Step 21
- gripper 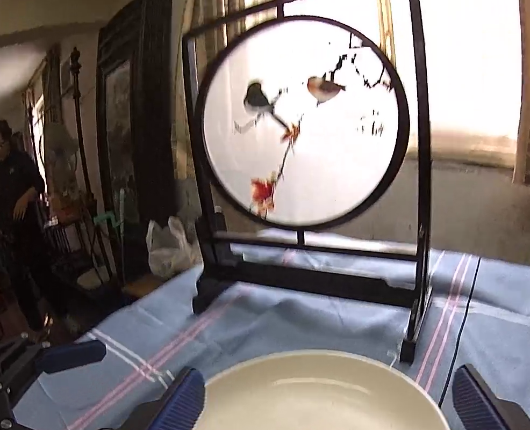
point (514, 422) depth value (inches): 2.1
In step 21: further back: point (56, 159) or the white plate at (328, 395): point (56, 159)
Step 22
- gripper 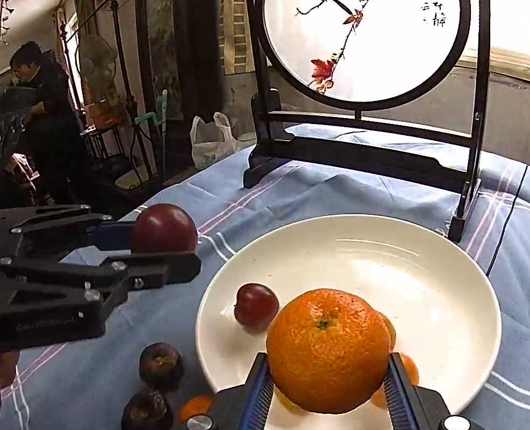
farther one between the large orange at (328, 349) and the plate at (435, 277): plate
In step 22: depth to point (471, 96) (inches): 34.3
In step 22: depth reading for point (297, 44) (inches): 17.4
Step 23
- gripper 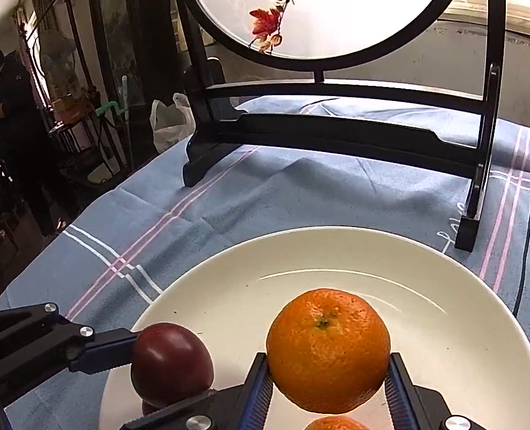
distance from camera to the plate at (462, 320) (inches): 6.5
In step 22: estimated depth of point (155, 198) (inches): 22.4
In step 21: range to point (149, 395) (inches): 12.6
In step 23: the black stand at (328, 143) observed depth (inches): 13.9
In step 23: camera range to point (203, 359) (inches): 5.4
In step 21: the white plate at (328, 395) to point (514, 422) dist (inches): 10.6
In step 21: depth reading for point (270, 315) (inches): 18.2
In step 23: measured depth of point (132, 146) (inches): 65.0
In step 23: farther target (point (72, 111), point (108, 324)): point (72, 111)
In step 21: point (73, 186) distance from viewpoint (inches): 86.5
